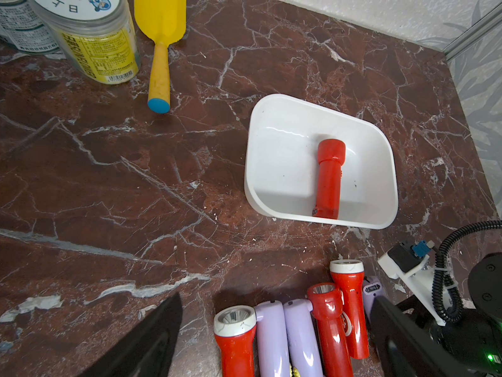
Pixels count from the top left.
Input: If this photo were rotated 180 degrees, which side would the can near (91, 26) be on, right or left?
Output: Right.
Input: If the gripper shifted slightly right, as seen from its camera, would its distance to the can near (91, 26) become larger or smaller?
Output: Larger.
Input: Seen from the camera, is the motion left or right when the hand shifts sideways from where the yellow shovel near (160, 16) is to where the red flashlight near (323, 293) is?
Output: Right.
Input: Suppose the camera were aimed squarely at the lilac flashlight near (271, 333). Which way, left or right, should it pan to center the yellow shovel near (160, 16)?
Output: Left.
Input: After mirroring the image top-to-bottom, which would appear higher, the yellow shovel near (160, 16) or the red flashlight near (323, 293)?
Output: The red flashlight.
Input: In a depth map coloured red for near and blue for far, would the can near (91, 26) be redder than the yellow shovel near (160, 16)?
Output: Yes.
